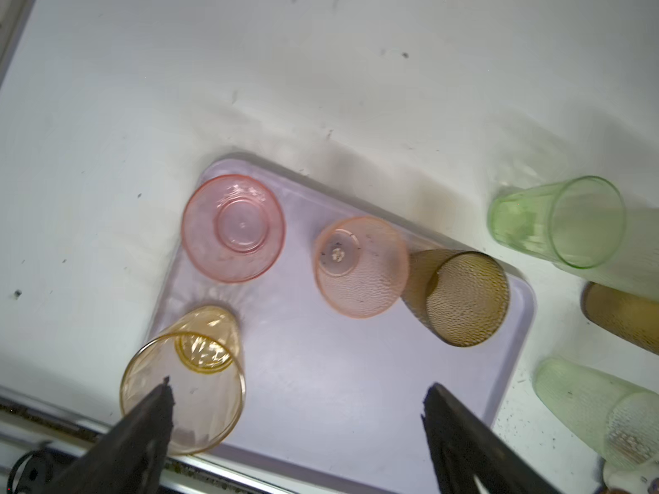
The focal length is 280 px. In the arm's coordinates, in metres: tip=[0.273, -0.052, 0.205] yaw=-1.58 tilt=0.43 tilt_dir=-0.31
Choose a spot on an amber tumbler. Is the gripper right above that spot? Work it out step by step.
Amber tumbler: at (617, 315)
Spot straight below the gripper: (268, 279)
Offset right in the image ≈ 0.356 m
Offset up in the image ≈ -0.039 m
Image right, in the arm's axes = (cos(yaw), sin(yaw)) = (cos(-1.58), sin(-1.58)) = (-0.009, -1.000)
Image up, in the arm's axes = (-sin(yaw), cos(yaw)) = (1.000, -0.009)
Move = offset right × image right + offset up × image up = 0.356 × (-0.009, -1.000) + (-0.039) × (1.000, -0.009) = (-0.042, -0.356) m
New position = tip + move = (0.273, -0.052) + (-0.042, -0.356) = (0.231, -0.408) m
Length of the move = √((-0.042)² + (-0.356)²) = 0.358 m
Lined up (within 0.02 m)? 0.358 ≥ 0.02, so no
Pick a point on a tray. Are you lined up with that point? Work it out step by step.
Tray: at (342, 374)
Spot straight below the gripper: (268, 279)
Offset right in the image ≈ 0.077 m
Offset up in the image ≈ -0.099 m
Image right, in the arm's axes = (cos(yaw), sin(yaw)) = (cos(-1.58), sin(-1.58)) = (-0.009, -1.000)
Image up, in the arm's axes = (-sin(yaw), cos(yaw)) = (1.000, -0.009)
Move = offset right × image right + offset up × image up = 0.077 × (-0.009, -1.000) + (-0.099) × (1.000, -0.009) = (-0.100, -0.076) m
New position = tip + move = (0.273, -0.052) + (-0.100, -0.076) = (0.173, -0.128) m
Length of the move = √((-0.100)² + (-0.076)²) = 0.126 m
Lined up (within 0.02 m)? 0.126 ≥ 0.02, so no
